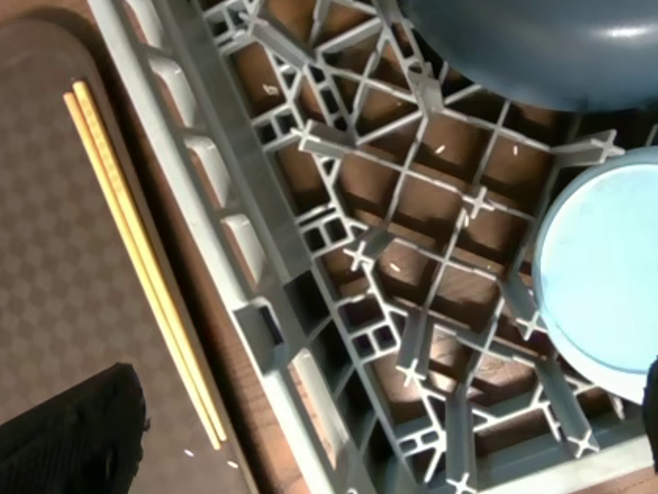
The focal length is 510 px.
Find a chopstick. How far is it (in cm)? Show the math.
Position in the image: (80, 103)
Endpoints: (73, 88), (220, 444)
Apparent size = √((220 - 73)² + (444 - 88)²) = 385 px
Actual size ≈ 24.1 cm
Distance = focal length × actual size / apparent size = 510 × 24.1 / 385 = 31.9 cm
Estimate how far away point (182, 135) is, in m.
0.216
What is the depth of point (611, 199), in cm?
20.9
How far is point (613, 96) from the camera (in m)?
0.213
